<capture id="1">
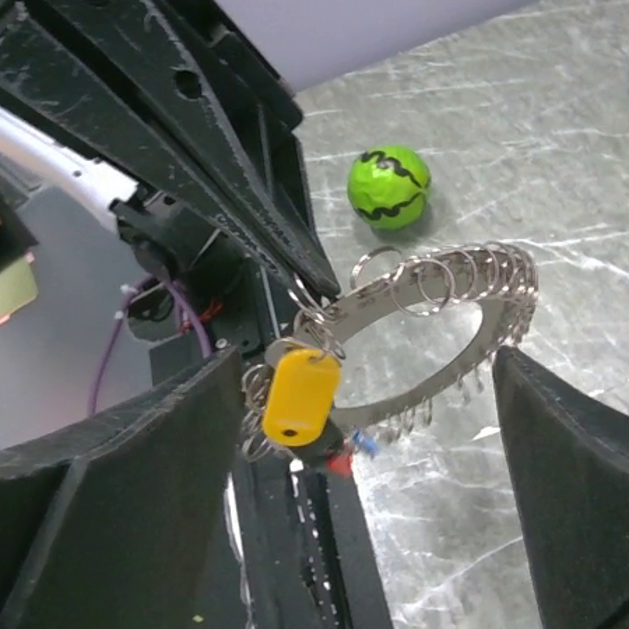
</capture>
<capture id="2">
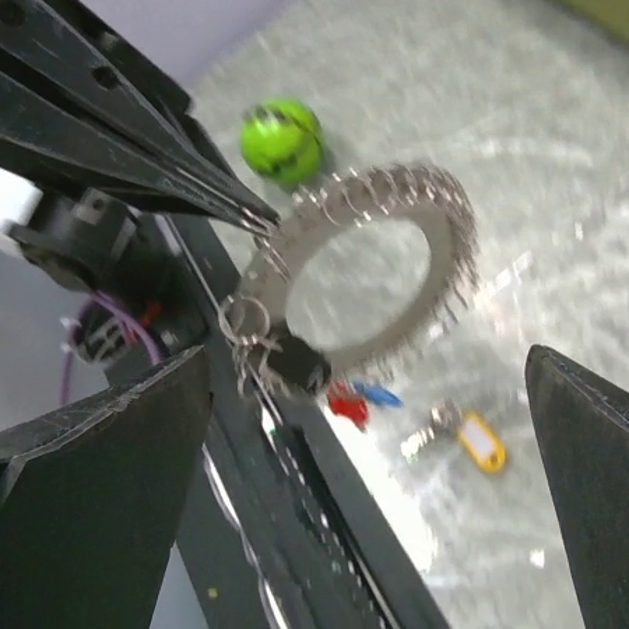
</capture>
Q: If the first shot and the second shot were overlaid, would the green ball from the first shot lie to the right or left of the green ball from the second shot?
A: Right.
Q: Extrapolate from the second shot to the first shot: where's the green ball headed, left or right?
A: Right.
